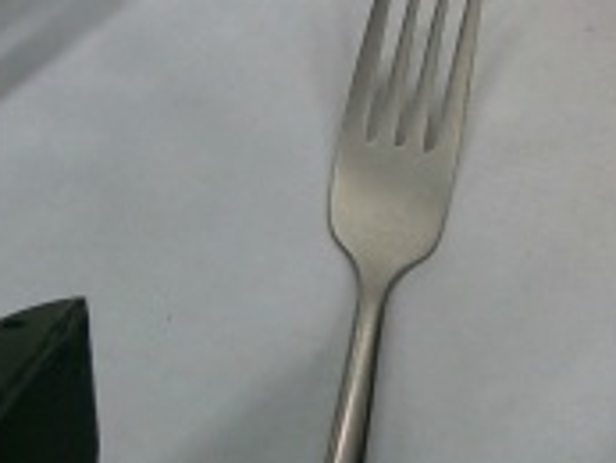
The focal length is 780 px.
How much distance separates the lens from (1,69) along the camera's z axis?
0.533 ft

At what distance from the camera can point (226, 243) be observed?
151 millimetres

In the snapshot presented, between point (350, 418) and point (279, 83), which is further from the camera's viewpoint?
point (279, 83)

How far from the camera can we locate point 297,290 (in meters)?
0.148

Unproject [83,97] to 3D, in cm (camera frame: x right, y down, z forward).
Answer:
(-4.6, -2.7, 16.1)

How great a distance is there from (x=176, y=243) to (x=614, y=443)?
0.297 ft

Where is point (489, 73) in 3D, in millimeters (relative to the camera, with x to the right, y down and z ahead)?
(38, -33, 166)

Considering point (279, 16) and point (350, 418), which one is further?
point (279, 16)

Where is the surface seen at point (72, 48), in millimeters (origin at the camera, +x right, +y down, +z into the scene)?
(-49, -38, 165)

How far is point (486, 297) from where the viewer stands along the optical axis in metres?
0.149

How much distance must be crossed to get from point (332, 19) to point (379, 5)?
0.010 meters

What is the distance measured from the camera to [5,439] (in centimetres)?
7.0

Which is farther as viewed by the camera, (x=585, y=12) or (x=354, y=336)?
(x=585, y=12)

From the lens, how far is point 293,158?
0.517 feet

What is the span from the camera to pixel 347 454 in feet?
0.448

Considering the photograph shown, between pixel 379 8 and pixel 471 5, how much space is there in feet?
0.065

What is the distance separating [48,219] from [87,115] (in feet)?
0.077

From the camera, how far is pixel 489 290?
5.88 inches

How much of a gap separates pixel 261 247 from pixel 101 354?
0.036 metres

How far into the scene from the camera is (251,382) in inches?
5.57

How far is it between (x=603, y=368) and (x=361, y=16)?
0.290 feet
